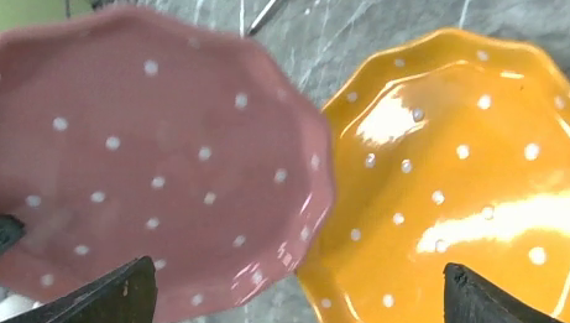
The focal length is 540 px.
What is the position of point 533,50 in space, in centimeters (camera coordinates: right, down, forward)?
(11.9, -5.3, 25.5)

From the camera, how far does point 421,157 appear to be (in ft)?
1.005

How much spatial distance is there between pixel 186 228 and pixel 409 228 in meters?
0.126

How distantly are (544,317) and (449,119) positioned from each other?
0.211 metres

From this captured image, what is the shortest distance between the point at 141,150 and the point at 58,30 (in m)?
0.065

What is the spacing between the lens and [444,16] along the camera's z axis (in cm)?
31.9

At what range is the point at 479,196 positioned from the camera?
27.9 centimetres

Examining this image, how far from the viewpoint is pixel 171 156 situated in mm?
274

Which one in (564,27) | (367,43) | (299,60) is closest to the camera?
(564,27)

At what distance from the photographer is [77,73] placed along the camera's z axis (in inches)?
9.91

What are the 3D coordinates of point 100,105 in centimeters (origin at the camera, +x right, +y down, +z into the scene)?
(-8.6, -2.5, 25.9)

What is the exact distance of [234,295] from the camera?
298mm

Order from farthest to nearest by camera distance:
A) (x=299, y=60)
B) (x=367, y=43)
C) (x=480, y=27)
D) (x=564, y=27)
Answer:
(x=299, y=60) → (x=367, y=43) → (x=480, y=27) → (x=564, y=27)

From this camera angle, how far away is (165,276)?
295mm

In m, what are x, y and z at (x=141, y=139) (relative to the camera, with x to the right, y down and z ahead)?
(-0.070, -0.010, 0.269)

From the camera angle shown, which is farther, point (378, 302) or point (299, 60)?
point (299, 60)

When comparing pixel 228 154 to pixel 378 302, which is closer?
pixel 228 154

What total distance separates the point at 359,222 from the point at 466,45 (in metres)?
0.120

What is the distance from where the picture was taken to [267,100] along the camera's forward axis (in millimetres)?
272

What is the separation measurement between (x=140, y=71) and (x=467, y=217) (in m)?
0.182

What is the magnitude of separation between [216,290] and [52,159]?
0.109 metres

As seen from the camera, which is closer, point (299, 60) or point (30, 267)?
point (30, 267)

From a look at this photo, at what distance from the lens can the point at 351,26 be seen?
1.204 feet
